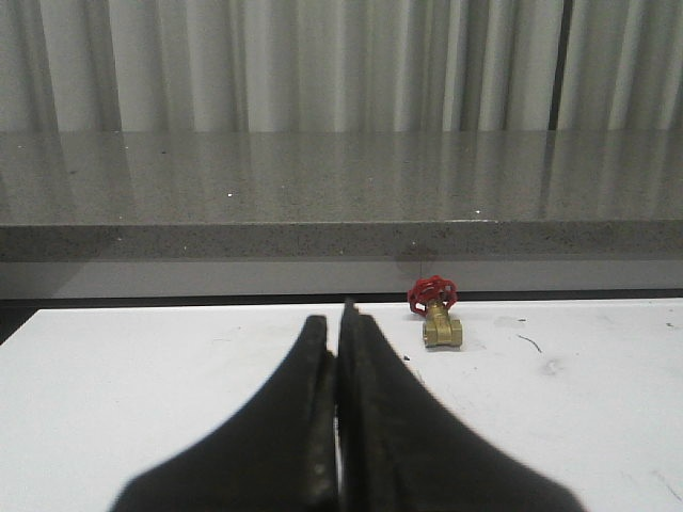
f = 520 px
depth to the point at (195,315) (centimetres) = 56.6
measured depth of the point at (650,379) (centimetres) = 45.2
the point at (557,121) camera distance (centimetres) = 105.1
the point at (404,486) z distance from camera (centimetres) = 6.0
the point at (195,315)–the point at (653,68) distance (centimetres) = 95.7
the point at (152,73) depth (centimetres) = 102.5
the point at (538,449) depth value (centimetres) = 37.5
